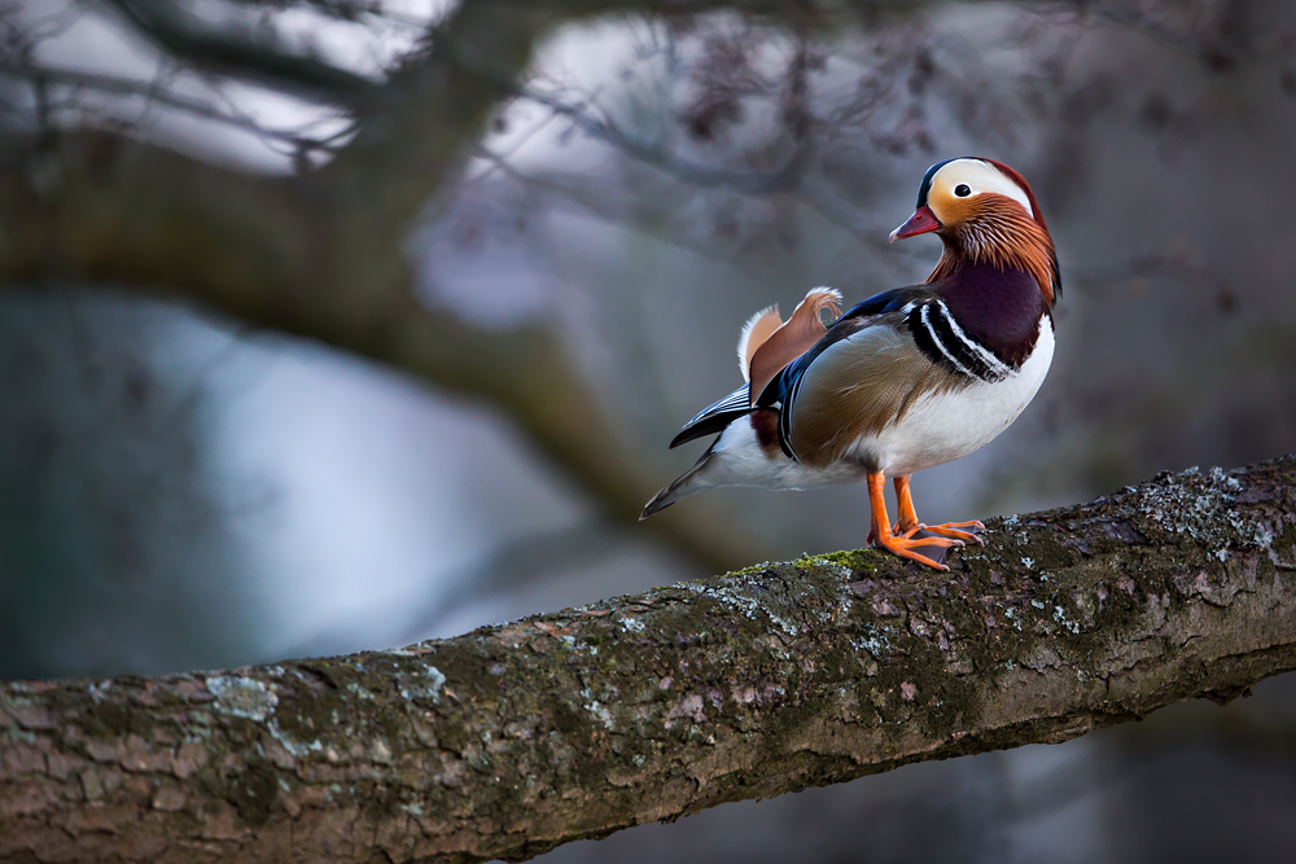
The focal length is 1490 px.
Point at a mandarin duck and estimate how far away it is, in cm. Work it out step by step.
Location: (897, 364)
Opposite edges: (640, 516), (1045, 228)
Span in the image = √((1045 − 640)² + (516 − 228)²) = 497 px
Actual span ≈ 35.0 cm
Depth = focal length × actual span / span in the image = 1490 × 35.0 / 497 = 104.9 cm
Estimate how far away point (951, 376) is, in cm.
102.8
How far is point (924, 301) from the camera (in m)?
1.046
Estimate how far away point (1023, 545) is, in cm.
104.4
